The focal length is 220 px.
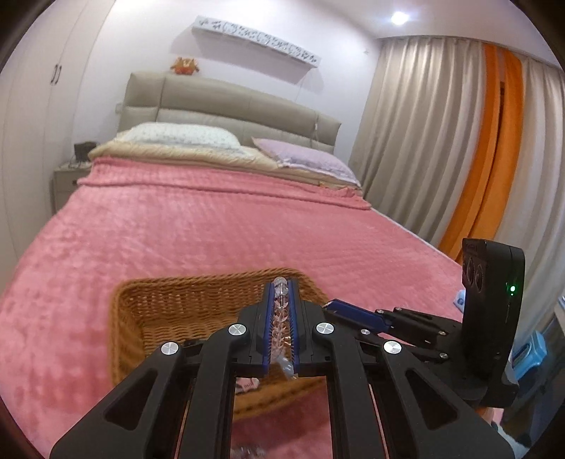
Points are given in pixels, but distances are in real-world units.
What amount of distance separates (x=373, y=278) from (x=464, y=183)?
1505mm

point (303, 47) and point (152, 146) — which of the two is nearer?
point (152, 146)

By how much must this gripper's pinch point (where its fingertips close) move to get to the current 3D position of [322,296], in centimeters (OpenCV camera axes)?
(5.8, 5.7, 17.9)

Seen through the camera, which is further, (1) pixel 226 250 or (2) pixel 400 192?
(2) pixel 400 192

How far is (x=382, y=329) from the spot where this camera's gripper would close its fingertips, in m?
0.10

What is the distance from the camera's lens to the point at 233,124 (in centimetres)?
143.6

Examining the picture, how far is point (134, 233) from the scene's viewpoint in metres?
0.41

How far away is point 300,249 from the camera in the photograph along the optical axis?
0.57 metres

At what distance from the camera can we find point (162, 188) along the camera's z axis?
2.300 feet

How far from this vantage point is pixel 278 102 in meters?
1.54

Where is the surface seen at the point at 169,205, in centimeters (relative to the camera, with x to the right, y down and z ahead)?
(-34.8, -8.6, 59.8)

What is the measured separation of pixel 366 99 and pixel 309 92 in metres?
0.79

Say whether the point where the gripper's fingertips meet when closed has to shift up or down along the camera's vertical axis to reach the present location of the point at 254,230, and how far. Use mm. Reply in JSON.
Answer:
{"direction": "up", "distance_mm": 44}

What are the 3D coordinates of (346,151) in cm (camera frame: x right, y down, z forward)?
(70.8, -92.2, 225.2)

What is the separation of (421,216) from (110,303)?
202.3 centimetres

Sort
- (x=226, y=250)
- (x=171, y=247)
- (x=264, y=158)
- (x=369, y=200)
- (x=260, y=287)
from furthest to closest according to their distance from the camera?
(x=369, y=200) → (x=264, y=158) → (x=226, y=250) → (x=171, y=247) → (x=260, y=287)

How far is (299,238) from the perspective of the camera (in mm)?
641

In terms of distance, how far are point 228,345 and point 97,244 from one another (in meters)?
0.45

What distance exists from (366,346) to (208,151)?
108.7 cm

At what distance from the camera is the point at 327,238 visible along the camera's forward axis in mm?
696

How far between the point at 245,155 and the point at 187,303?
38.10 inches

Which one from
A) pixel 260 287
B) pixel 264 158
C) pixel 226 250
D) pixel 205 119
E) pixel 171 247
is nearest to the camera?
pixel 260 287

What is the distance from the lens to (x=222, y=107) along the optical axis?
135.6 centimetres

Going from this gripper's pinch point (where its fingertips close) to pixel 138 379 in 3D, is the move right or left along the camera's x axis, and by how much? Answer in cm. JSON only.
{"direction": "left", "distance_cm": 4.7}

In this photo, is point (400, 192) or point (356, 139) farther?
point (356, 139)

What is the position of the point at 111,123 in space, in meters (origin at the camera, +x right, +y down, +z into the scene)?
(-1.334, -0.854, 1.125)

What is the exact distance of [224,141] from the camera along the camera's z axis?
3.450ft
